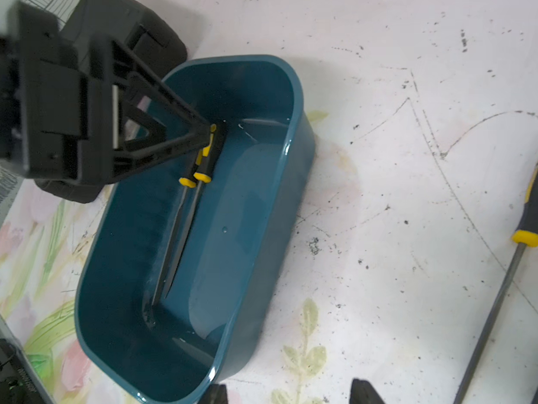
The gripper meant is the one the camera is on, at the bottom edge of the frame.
the shallow dark teal plastic tub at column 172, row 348 sideways correction: 4.0 inches left
the shallow dark teal plastic tub depth: 10.3 inches
